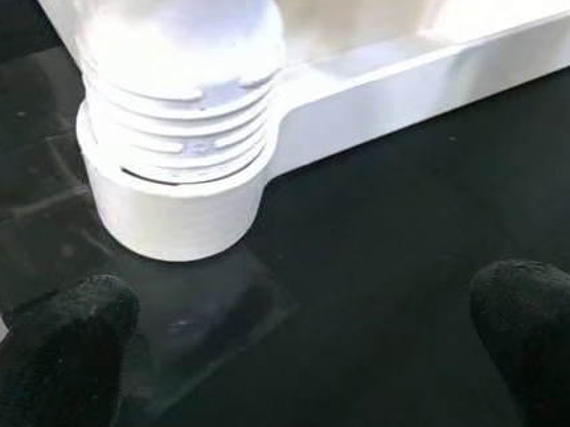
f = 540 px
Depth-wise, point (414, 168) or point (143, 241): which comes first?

Should be point (143, 241).

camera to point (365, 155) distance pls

Roughly 265 mm from the viewpoint.

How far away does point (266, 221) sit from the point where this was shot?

228 mm from the camera.

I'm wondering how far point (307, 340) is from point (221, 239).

Around 49 mm.

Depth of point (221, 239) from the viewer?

203 mm.

